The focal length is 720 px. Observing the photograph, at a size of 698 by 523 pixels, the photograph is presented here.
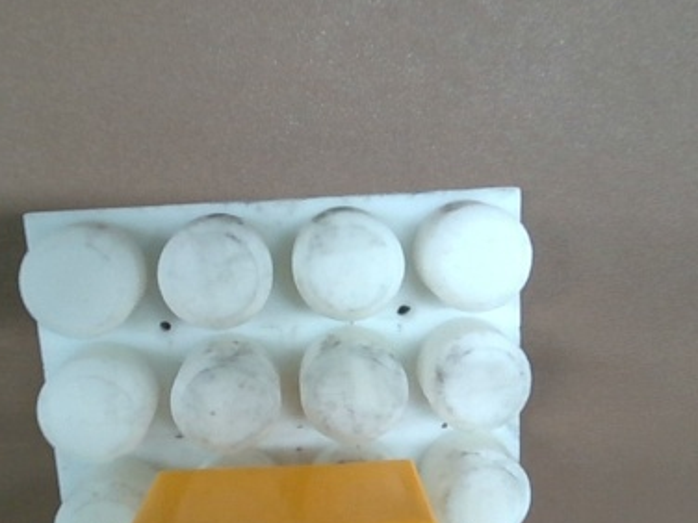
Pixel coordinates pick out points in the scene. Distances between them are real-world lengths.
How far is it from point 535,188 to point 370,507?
0.323 ft

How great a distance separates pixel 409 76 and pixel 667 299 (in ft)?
0.320

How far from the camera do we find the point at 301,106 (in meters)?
0.187

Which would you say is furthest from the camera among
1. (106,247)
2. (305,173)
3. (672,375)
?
(672,375)

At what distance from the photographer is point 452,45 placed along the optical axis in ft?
0.621

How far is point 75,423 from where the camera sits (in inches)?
6.73

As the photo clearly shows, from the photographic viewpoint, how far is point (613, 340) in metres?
0.208

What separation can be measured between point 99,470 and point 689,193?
17.8 cm

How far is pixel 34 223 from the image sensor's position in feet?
0.594

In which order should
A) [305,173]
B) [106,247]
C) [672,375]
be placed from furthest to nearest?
1. [672,375]
2. [305,173]
3. [106,247]

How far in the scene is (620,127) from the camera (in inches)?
7.78

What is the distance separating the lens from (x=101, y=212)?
184 mm

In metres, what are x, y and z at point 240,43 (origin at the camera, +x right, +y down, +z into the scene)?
(-0.028, -0.055, 0.183)

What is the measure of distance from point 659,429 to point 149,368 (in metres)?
0.149

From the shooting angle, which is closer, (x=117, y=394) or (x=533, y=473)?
(x=117, y=394)

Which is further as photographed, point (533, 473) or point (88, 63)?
point (533, 473)

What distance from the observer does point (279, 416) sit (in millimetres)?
191

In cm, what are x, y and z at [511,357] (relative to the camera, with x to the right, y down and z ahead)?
(4.1, 2.4, 18.2)

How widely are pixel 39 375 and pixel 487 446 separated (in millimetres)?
122

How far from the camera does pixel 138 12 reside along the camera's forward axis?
0.588ft

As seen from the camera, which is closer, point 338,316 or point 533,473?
point 338,316

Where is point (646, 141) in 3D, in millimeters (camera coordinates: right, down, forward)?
(81, -33, 199)

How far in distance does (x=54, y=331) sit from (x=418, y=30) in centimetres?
11.8
